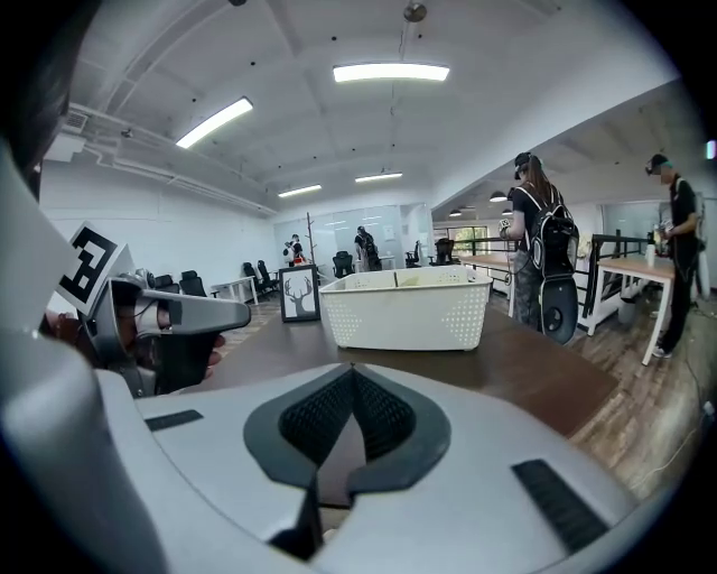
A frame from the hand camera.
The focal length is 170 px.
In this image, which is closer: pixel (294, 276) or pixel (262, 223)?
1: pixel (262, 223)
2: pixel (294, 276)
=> 2
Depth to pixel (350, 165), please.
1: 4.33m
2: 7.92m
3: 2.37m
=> 1
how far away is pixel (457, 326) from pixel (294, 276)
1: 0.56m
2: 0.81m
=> 1
